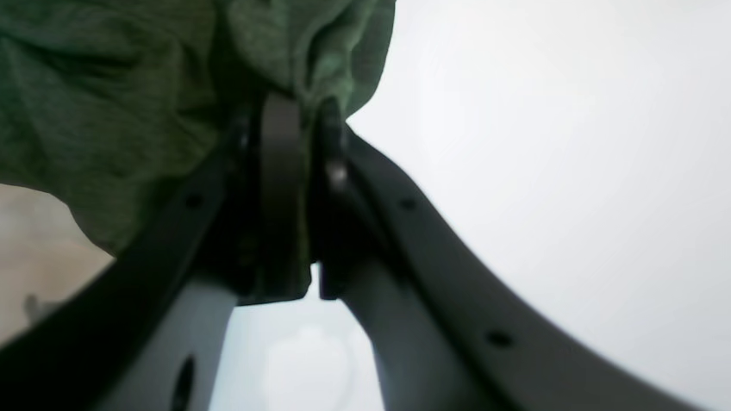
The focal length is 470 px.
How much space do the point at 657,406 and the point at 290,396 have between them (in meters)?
0.240

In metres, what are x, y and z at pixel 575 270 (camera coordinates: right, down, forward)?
(0.116, 0.036, 0.291)

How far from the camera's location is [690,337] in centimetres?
32.8

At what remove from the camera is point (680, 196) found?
0.293 meters

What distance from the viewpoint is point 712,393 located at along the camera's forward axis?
0.348 meters

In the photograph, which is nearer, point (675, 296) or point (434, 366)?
point (434, 366)

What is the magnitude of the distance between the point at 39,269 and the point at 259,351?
0.117 metres

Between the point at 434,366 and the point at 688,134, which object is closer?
the point at 434,366

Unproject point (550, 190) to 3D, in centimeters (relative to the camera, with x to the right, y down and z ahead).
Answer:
(9.8, -0.9, 27.1)

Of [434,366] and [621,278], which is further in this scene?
[621,278]

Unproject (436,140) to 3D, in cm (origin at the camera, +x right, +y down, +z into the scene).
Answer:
(3.5, -3.4, 24.5)

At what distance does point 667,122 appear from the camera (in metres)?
0.277

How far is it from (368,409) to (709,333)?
8.64 inches

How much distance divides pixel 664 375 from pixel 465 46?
0.247 meters

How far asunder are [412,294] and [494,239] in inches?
8.37

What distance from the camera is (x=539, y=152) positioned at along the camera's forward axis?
263 mm

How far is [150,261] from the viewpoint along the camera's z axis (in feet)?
0.216

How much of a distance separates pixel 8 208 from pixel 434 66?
0.692 ft

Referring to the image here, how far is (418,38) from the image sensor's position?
228mm

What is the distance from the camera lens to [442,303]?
2.51 inches

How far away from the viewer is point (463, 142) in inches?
9.84
